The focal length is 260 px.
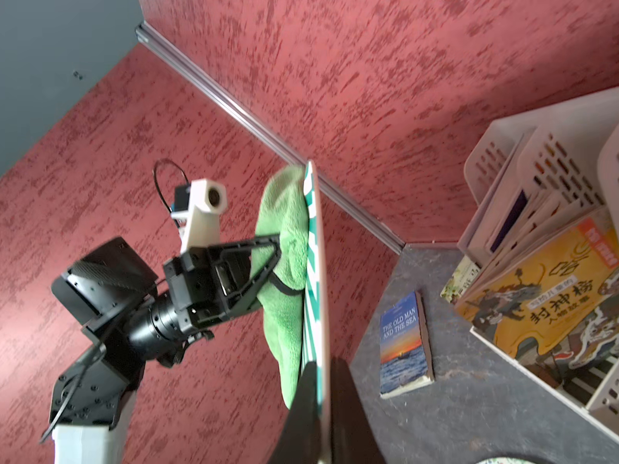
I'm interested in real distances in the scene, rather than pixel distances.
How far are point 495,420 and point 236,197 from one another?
0.724 metres

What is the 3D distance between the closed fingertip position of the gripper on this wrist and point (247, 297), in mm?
159

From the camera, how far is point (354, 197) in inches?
32.92

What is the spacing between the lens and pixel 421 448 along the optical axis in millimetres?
485

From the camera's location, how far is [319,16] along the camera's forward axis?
0.387m

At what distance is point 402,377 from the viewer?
0.582m

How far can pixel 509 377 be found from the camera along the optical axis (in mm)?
422

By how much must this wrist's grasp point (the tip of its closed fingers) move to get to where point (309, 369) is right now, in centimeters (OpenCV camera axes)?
(-0.5, -0.6, -0.8)

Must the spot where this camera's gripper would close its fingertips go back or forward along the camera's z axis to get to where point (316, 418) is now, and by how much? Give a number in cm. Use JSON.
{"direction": "back", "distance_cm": 2.6}

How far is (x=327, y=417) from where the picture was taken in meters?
0.071

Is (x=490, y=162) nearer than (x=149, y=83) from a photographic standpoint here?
Yes

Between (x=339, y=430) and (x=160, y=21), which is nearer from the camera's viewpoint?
(x=339, y=430)

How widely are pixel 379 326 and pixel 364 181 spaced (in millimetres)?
399

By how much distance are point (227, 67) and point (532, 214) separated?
67.3 cm

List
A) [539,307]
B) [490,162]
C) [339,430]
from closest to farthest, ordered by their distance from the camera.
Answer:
1. [339,430]
2. [539,307]
3. [490,162]

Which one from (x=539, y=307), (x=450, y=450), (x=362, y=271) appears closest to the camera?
(x=539, y=307)

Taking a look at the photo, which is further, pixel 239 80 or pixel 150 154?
pixel 150 154

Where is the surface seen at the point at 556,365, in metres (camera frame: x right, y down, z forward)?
(0.339, 0.170, 0.341)

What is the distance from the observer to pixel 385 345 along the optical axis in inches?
27.00

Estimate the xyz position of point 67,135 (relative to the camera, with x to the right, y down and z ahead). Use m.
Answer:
(-0.568, -0.211, 0.637)

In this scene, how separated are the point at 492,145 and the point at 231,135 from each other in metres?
0.649

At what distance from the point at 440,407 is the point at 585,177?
0.431 m

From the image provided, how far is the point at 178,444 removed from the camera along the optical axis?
0.684 m

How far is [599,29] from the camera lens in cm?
23.6

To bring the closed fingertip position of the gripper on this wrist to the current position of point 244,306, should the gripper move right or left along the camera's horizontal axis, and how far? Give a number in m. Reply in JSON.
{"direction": "left", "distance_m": 0.065}

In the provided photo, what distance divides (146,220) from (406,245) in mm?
777

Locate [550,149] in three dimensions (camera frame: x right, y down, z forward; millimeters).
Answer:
(294, -93, 300)
